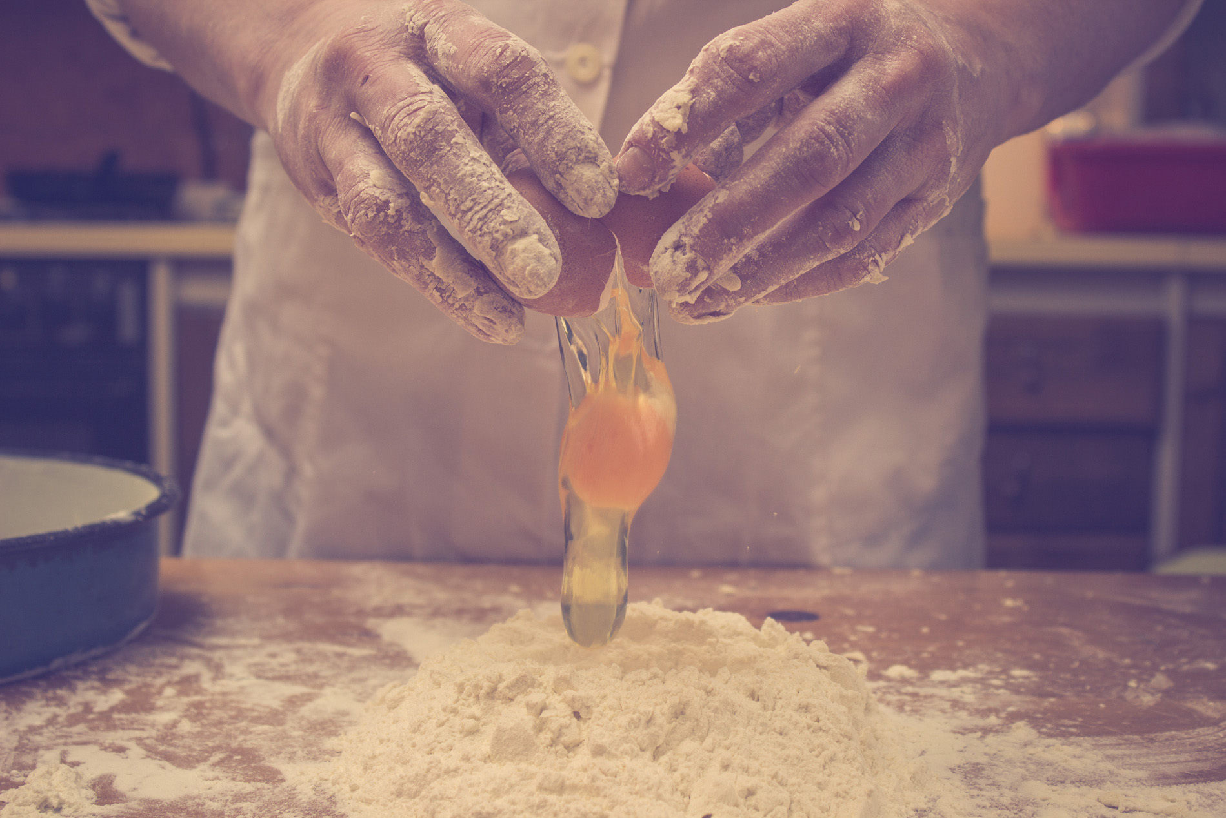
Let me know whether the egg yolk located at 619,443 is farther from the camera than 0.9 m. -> no
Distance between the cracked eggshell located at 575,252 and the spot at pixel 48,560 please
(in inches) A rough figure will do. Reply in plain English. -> In the real scene, the cracked eggshell located at 575,252 and the spot at pixel 48,560 are separated by 7 in, point to point.
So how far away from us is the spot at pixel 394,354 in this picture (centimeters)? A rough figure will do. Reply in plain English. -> Measured from the camera, the spot at pixel 394,354 is 64 cm away.
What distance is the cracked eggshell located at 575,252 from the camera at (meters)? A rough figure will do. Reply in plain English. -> Along the camera's viewing axis, the cracked eggshell located at 575,252 is 0.42 m out.
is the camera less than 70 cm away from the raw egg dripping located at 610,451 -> yes
